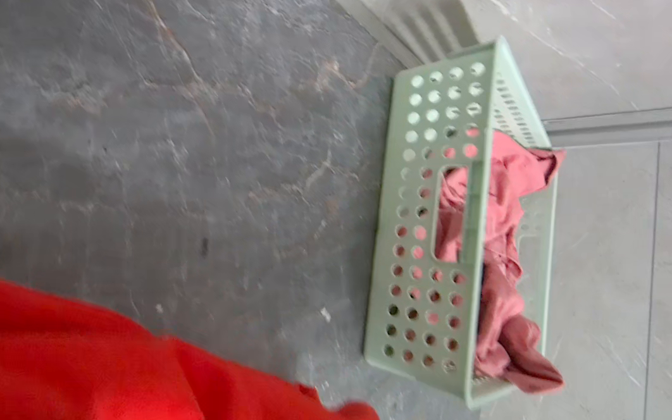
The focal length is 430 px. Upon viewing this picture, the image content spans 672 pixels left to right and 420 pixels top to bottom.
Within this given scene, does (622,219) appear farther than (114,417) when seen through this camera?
Yes

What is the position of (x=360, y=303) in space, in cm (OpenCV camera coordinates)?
(1.6, 7.2, 36.2)

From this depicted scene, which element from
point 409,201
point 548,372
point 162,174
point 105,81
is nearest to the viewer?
point 105,81

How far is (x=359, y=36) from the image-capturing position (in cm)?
34.5

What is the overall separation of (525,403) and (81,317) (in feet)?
2.44

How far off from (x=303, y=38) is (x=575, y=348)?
2.082 feet

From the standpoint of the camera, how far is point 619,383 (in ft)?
2.27

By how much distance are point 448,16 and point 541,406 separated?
0.57 m

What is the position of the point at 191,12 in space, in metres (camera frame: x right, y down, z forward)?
(-0.071, -0.090, 0.200)

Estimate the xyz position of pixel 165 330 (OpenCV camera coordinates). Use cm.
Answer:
(-8.1, 5.4, 18.8)

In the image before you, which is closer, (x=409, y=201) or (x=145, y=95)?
(x=145, y=95)

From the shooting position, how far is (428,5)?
398mm

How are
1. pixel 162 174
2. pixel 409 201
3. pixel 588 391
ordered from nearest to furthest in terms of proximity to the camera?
pixel 162 174, pixel 409 201, pixel 588 391

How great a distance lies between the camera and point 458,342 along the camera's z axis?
1.077ft

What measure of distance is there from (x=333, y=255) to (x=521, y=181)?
32.6 cm

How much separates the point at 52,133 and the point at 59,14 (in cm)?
4.3

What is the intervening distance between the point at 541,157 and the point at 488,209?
3.93 inches

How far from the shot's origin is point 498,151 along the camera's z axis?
0.54 m

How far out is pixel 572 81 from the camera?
576 mm

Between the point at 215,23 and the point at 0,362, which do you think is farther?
the point at 215,23

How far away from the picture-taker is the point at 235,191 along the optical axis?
0.23 meters

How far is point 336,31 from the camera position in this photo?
0.32m

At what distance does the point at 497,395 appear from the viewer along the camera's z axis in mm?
391
